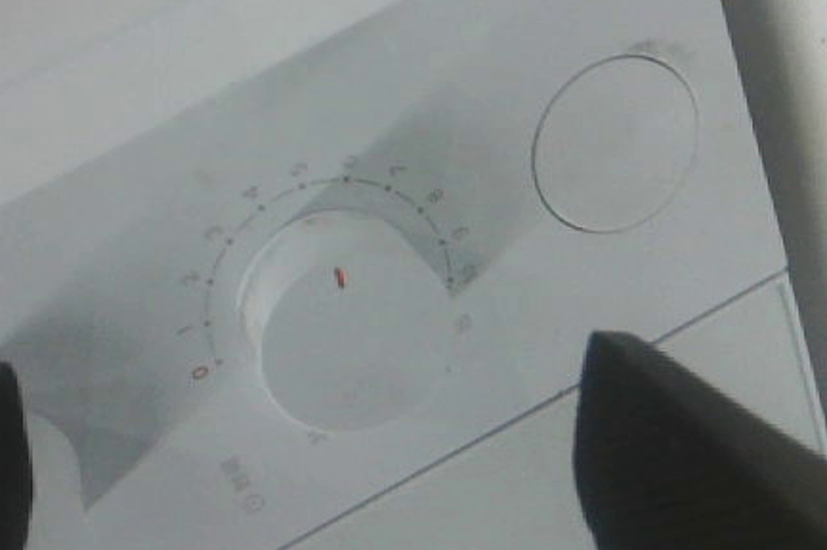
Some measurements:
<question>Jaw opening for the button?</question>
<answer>3.5cm</answer>
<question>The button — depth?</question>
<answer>18.3cm</answer>
